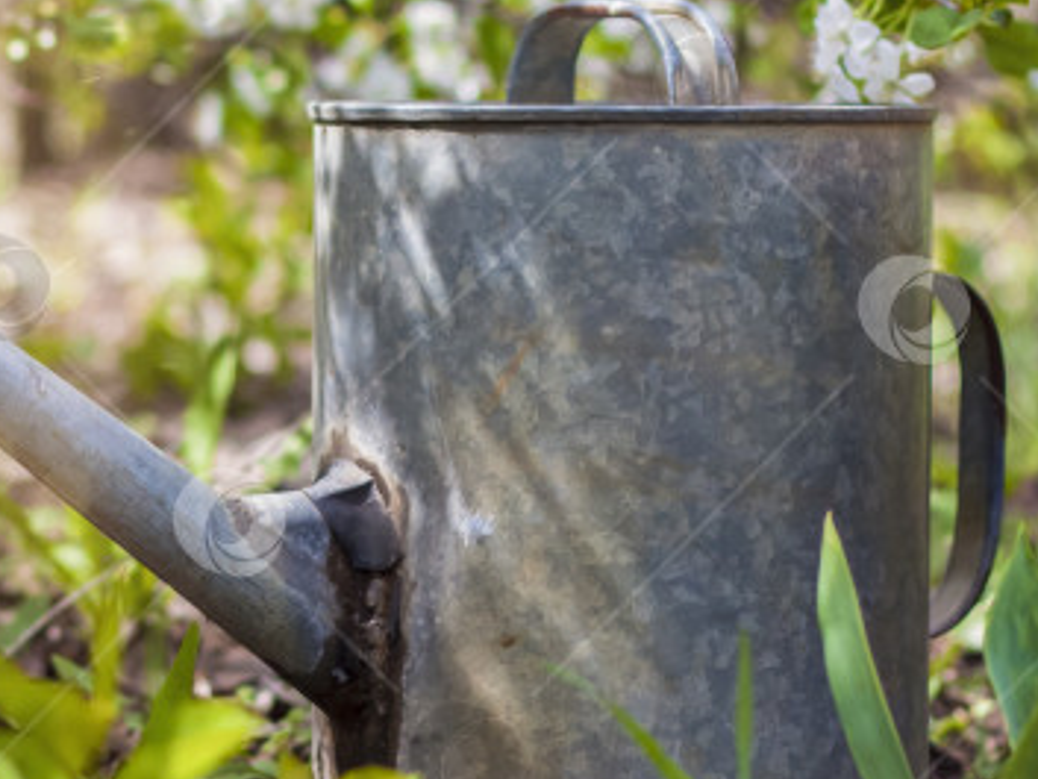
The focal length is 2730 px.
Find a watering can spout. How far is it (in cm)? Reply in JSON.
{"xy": [77, 448], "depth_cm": 101.4}
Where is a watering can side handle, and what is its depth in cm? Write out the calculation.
Location: (974, 454)
Opposite edges: (954, 627), (980, 292)
Apparent span = √((980 − 954)² + (627 − 292)²) = 336 px
True span ≈ 13.5 cm
Distance from the camera = focal length × true span / apparent span = 2730 × 13.5 / 336 = 109.7 cm
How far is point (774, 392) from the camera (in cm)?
101.7
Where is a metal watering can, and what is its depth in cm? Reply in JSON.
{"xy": [460, 392], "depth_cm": 102.2}
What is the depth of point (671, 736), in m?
1.018
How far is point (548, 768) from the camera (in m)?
1.025
